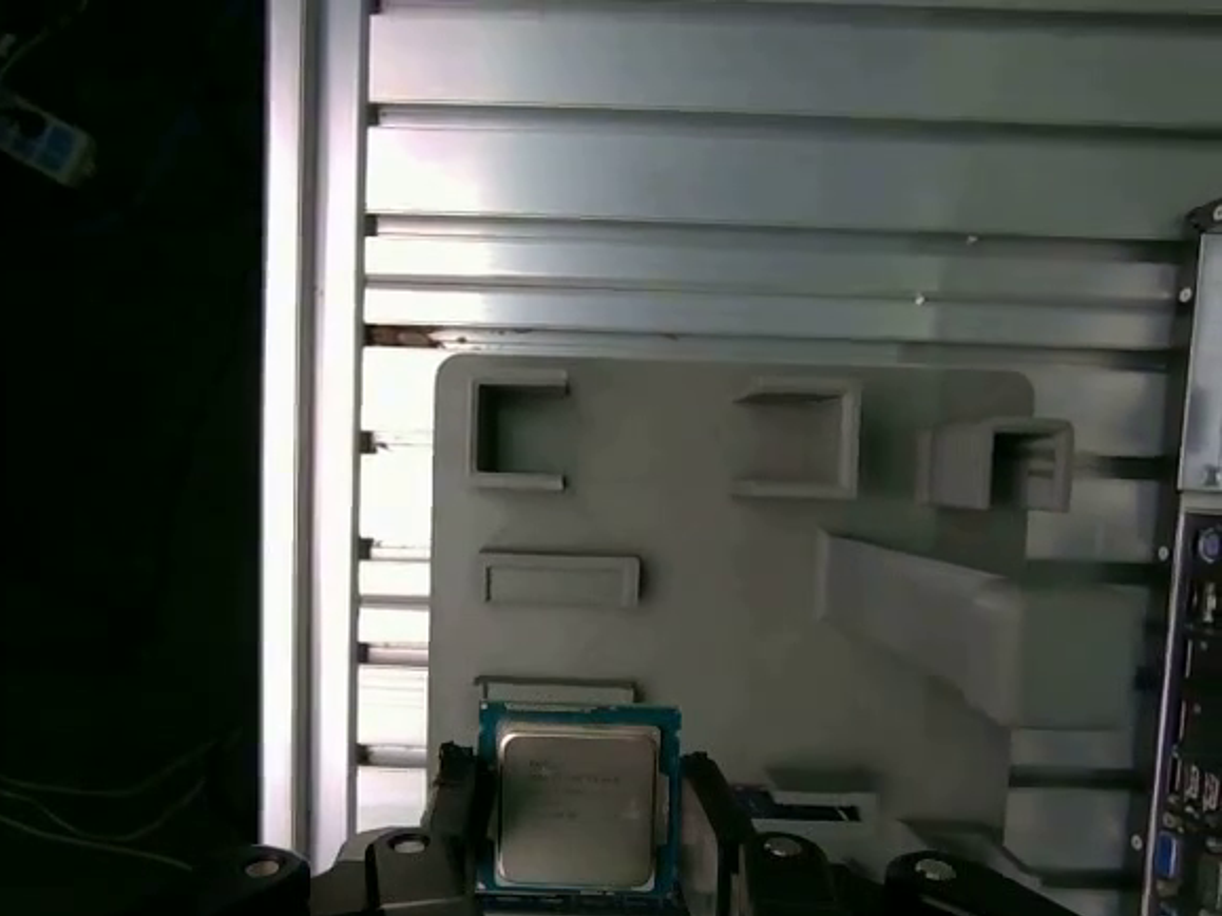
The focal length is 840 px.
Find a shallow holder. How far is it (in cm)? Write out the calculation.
Position in the image: (990, 463)
Endpoints: (918, 461), (1070, 465)
Apparent size = √((1070 - 918)² + (465 - 461)²) = 152 px
Real size ≈ 4.8 cm
Depth = focal length × real size / apparent size = 840 × 4.8 / 152 = 26.5 cm
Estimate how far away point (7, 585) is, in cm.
117.6
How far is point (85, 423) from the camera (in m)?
1.152
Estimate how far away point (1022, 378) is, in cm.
30.2
